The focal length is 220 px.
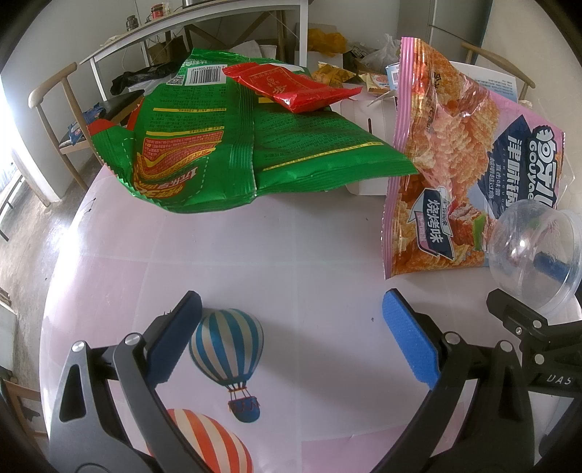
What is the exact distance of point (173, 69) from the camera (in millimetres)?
883

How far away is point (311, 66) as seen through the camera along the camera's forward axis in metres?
1.385

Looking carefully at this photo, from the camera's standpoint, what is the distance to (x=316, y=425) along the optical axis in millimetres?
85

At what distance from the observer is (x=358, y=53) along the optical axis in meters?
1.320
